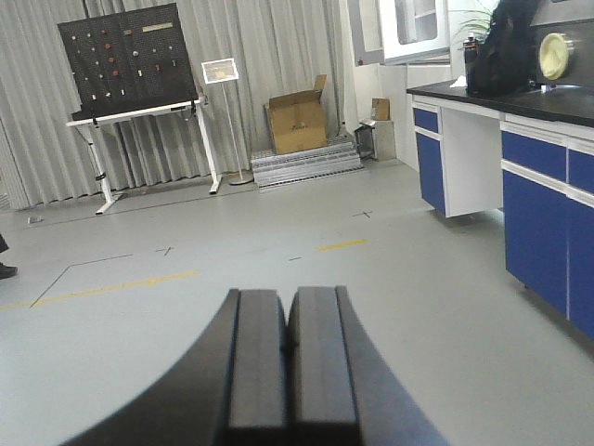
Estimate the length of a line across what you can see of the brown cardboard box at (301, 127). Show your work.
Physical size ~ 51.9 cm
Edge pixels: (295, 93), (306, 148)
Size in pixels = sqrt((306 - 295)**2 + (148 - 93)**2) = 56 px
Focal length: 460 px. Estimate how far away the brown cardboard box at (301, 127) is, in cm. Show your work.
Distance = focal length * physical size / size in pixels = 460 * 51.9 / 56 = 426.3 cm
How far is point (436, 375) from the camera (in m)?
1.456
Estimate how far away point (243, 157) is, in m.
4.727
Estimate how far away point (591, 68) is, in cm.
138.2
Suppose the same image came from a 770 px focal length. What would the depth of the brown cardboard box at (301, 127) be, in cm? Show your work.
Distance = focal length * physical size / size in pixels = 770 * 51.9 / 56 = 713.6 cm
